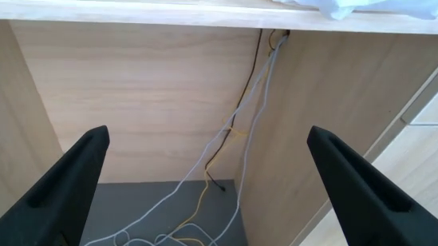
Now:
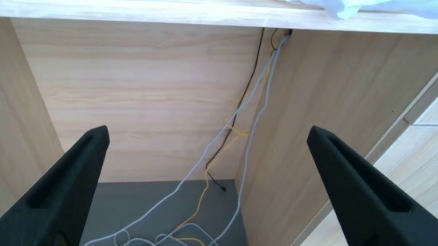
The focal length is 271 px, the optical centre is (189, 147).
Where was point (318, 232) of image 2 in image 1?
[317, 232]
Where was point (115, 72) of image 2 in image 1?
[114, 73]
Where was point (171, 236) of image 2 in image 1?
[171, 236]
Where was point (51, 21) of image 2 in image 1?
[50, 23]
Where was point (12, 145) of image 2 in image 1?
[11, 147]
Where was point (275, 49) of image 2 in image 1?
[273, 49]
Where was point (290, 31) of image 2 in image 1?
[288, 32]
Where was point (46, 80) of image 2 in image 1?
[45, 81]
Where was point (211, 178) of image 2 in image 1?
[210, 178]
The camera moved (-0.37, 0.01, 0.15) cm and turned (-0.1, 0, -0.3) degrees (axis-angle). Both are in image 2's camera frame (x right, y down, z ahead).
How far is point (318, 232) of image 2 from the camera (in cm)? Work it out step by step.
In image 1: (317, 232)
Lens distortion: small
With the camera's turn undone = (317, 232) rotated by (0.1, 0, 0.3) degrees = (316, 232)
Parallax in x = 316 - 318 = -2 px, too small to triangulate
Depth ~ 65.3 cm
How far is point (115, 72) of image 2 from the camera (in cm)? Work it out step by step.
In image 1: (114, 73)
Lens distortion: small
With the camera's turn undone = (114, 73) rotated by (0.1, 0, 0.3) degrees = (114, 72)
Parallax in x = 114 - 115 = -1 px, too small to triangulate
Depth ~ 82.9 cm
